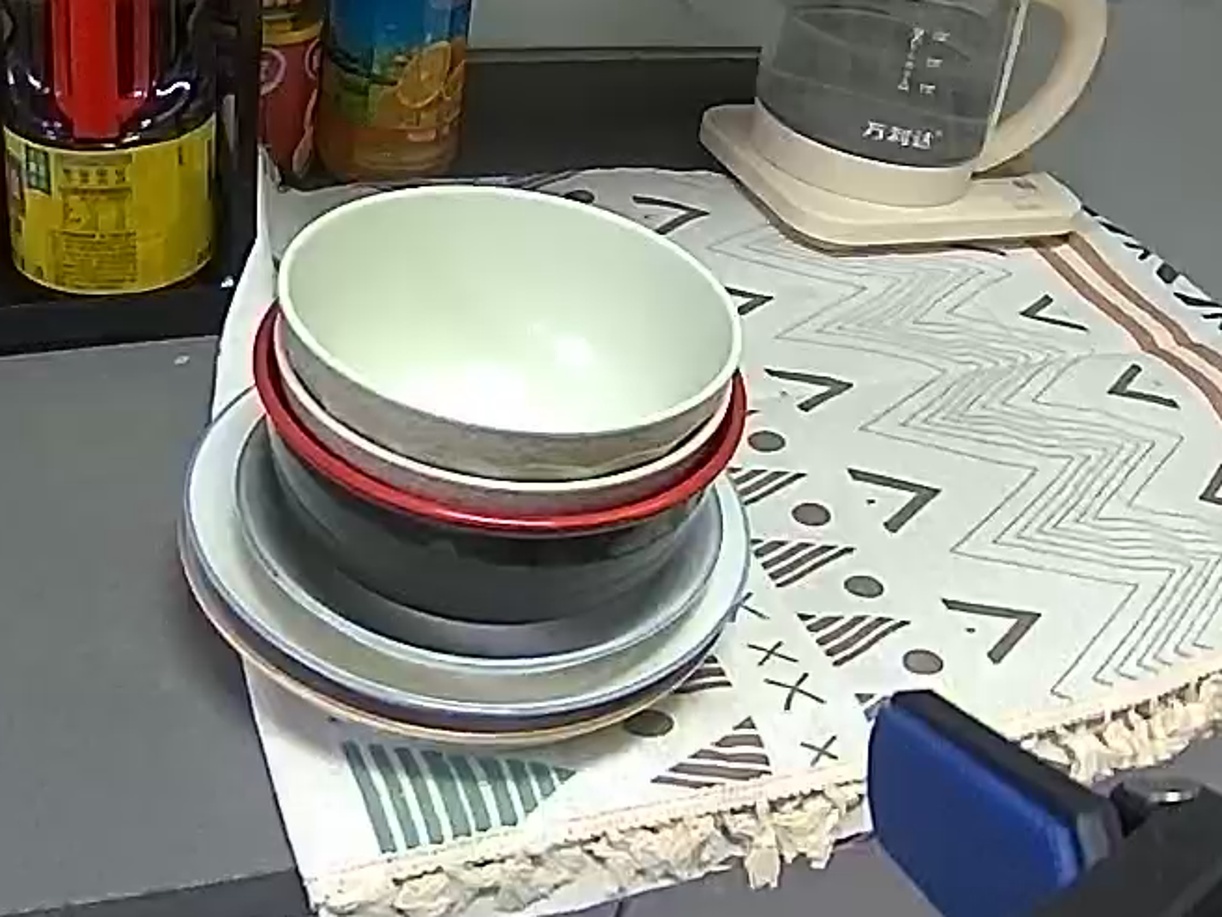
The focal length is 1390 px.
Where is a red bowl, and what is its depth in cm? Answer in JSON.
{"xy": [306, 444], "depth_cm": 41.5}
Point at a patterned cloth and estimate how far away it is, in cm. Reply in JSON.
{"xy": [1042, 485], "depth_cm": 60.3}
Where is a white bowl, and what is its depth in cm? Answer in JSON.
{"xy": [513, 334], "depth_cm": 51.1}
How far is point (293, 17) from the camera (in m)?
0.727
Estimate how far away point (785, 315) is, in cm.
70.2
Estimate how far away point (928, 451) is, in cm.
61.4
